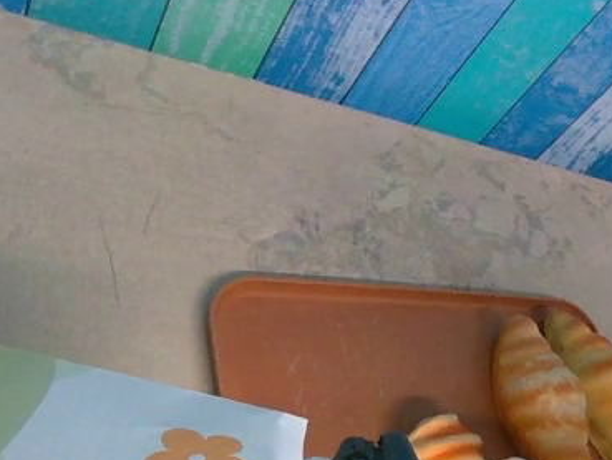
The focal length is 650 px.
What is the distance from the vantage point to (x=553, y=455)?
1.455 feet

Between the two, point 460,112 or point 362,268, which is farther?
point 460,112

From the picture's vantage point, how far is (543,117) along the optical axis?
72.0cm

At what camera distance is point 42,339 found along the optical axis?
0.36 metres

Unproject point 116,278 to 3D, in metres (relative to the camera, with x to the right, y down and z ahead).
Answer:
(-0.114, 0.029, 0.405)

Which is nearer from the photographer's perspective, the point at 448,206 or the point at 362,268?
the point at 362,268

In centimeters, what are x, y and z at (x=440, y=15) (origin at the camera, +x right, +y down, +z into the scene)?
(12.3, -19.5, 58.6)

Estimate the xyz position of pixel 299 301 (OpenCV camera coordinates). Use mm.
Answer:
(-4, 50, 454)

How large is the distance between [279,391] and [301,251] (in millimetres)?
117

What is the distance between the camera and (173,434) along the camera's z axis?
19.8 centimetres

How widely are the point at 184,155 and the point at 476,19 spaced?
0.30 m

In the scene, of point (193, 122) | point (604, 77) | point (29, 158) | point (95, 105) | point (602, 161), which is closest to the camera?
point (29, 158)

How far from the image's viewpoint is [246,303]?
43.4cm

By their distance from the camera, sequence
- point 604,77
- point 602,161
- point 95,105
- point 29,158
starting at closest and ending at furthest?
1. point 29,158
2. point 95,105
3. point 604,77
4. point 602,161

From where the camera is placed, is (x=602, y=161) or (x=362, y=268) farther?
(x=602, y=161)

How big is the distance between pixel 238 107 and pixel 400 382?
26.1cm

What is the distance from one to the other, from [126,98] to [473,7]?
31.7 centimetres

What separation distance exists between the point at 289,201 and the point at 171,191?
9.4cm

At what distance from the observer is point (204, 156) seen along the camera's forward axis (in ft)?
1.63

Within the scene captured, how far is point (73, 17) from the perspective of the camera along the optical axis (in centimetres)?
52.8

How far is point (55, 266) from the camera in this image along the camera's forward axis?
0.39 meters

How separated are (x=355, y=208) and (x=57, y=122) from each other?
23.3 cm

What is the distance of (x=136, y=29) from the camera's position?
545mm
